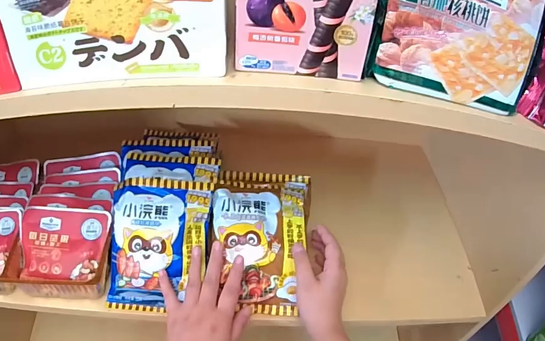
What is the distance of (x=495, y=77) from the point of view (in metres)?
0.25

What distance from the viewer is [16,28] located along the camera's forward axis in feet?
0.66

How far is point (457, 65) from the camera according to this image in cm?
24.6

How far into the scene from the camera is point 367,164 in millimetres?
704

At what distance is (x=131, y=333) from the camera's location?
658 mm

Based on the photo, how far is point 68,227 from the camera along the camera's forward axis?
46.0 cm

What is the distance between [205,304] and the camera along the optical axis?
1.364 feet

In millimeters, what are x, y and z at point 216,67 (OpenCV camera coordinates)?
(-34, -67, 244)

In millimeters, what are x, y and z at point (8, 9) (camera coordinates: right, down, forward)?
(-158, -113, 191)

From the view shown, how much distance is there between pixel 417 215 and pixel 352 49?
1.476 feet

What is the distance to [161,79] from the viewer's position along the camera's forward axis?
0.25 m

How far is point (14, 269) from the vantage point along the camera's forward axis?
41.2cm

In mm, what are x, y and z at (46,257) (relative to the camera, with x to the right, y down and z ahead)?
(-292, 105, 433)
